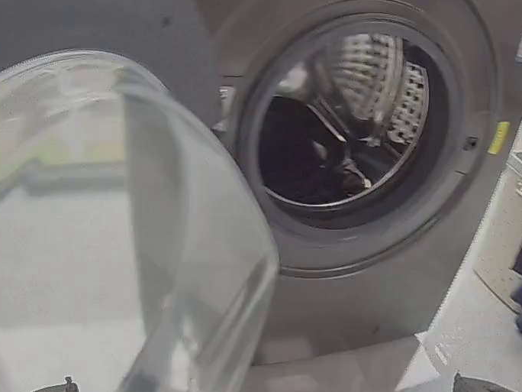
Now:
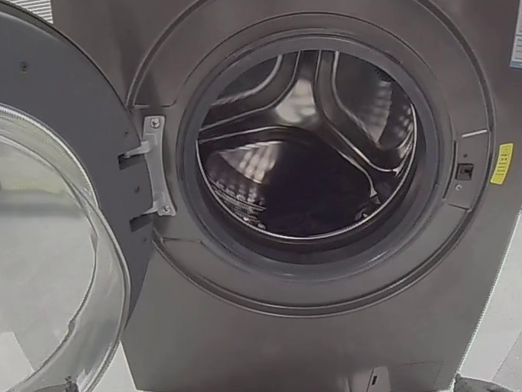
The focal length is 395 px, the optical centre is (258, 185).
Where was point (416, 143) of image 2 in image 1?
[424, 118]
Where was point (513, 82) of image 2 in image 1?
[515, 73]
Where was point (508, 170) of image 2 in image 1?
[502, 143]
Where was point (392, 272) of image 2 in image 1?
[404, 231]
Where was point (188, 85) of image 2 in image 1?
[262, 55]
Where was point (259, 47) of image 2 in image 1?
[336, 26]
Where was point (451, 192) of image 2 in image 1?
[459, 161]
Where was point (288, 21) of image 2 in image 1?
[363, 5]
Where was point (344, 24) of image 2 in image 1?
[407, 13]
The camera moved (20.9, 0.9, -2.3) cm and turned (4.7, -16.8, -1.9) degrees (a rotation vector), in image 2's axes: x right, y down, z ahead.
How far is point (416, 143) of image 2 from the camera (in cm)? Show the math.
Match in image 1: (424, 118)
Lens distortion: too large to triangulate
Depth ≈ 47.4 cm
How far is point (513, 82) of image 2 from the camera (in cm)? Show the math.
Match in image 1: (515, 73)
Lens distortion: too large to triangulate
Depth ≈ 40.4 cm
